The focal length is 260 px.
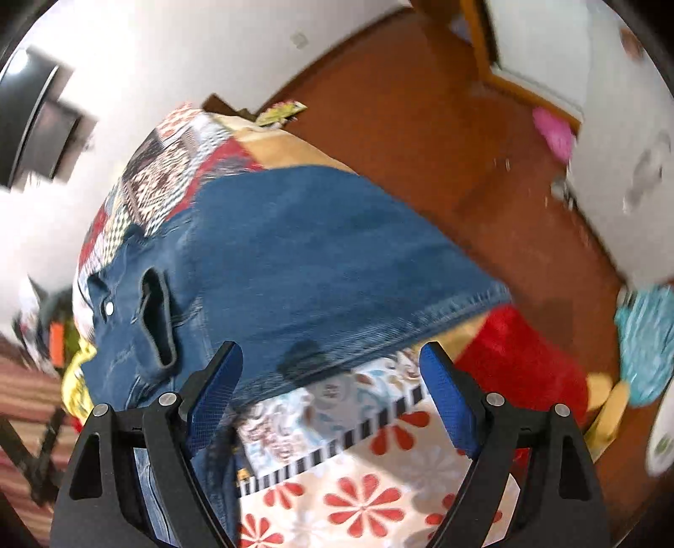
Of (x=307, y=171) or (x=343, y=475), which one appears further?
(x=307, y=171)

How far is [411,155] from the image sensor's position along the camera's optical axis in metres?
0.751

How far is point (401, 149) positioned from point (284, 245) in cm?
77.0

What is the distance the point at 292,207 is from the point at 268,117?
1.311 m

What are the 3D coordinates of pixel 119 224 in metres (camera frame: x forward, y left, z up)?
(0.439, 0.478, 0.125)

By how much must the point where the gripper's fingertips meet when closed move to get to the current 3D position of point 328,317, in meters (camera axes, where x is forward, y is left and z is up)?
(0.027, 0.002, 0.014)

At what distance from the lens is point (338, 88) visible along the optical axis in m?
1.052

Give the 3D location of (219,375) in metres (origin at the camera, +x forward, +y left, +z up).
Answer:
(0.083, 0.039, -0.034)

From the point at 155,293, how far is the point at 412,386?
0.235 metres

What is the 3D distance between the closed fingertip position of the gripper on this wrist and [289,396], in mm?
38

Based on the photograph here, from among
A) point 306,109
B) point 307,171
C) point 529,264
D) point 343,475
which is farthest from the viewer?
point 306,109

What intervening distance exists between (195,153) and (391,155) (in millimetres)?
647

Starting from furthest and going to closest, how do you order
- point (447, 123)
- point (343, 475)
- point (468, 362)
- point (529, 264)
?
point (447, 123), point (529, 264), point (468, 362), point (343, 475)

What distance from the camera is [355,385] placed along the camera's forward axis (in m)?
0.131

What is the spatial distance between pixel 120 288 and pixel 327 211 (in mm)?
337

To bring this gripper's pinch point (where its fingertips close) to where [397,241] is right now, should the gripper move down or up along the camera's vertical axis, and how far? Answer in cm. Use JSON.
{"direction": "up", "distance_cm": 6.3}

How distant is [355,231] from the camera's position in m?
0.187

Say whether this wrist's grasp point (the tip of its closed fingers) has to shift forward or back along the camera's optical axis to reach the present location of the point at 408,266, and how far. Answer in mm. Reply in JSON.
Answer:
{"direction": "forward", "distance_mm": 38}

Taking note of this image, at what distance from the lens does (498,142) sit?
601mm

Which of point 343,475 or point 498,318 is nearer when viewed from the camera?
point 343,475

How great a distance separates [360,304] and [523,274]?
1.873ft

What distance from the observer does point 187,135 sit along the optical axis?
18.56 inches

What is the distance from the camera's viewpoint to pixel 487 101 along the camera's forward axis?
64.0cm

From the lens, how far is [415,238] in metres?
0.177

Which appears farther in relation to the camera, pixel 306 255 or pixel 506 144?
pixel 506 144

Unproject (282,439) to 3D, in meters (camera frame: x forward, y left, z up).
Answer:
(0.118, 0.025, -0.085)

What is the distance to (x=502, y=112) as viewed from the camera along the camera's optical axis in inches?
23.72
